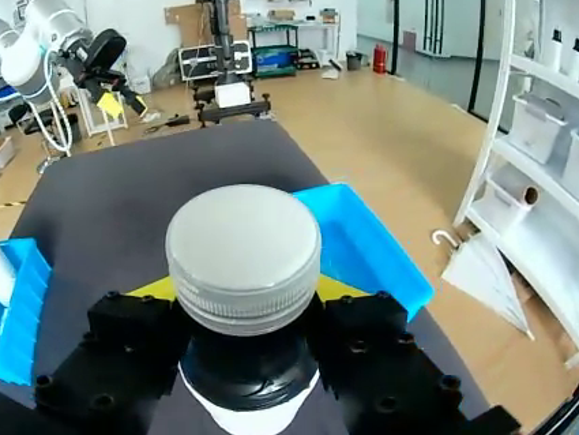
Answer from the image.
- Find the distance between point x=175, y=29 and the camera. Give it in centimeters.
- 324 centimeters
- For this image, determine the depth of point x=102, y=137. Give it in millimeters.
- 2369 millimeters
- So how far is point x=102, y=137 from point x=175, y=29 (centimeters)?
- 211 centimeters
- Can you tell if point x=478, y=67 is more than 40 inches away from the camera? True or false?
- True
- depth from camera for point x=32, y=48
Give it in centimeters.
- 31 centimeters
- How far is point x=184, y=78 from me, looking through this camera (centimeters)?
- 314 centimeters
